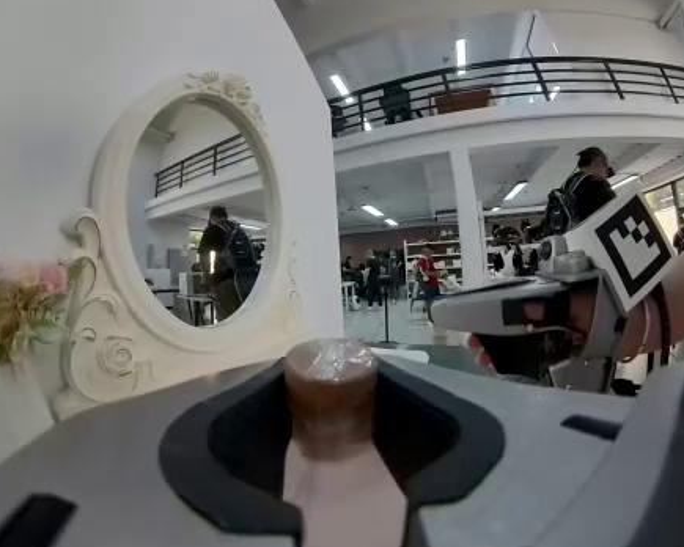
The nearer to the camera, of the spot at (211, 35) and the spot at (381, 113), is the spot at (211, 35).
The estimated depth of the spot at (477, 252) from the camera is 2.55 meters.
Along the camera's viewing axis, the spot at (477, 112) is 2.36 meters out.
